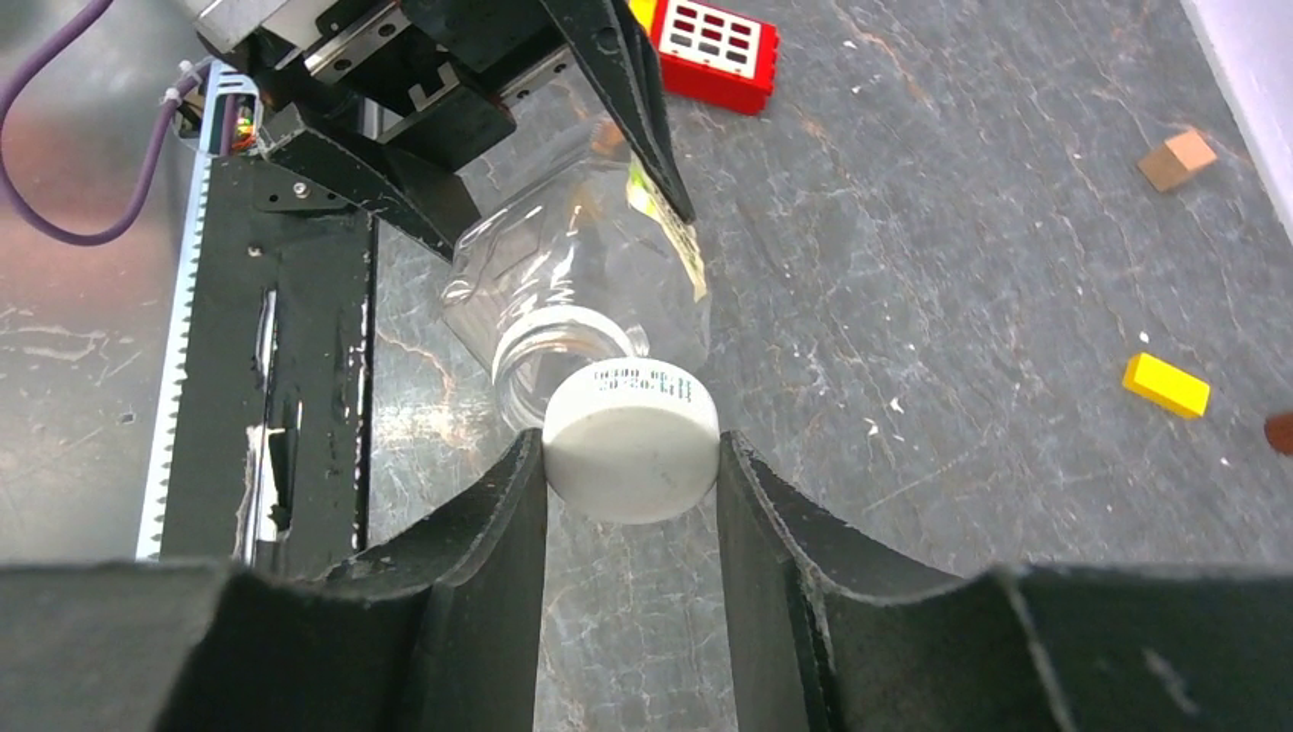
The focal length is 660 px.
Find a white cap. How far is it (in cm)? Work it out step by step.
Pixel: (630, 423)
Edge pixels: (543, 440), (718, 440)
Size in the image = 718 − 543 = 175 px
Physical size ≈ 3.6 cm
Depth = focal length × physical size ÷ size in the image = 660 × 3.6 ÷ 175 = 13.6 cm
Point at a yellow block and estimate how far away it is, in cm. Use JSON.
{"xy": [1156, 380], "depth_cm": 45.4}
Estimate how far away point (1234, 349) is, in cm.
48.0
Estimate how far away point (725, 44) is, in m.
0.49
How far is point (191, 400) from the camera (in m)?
0.42
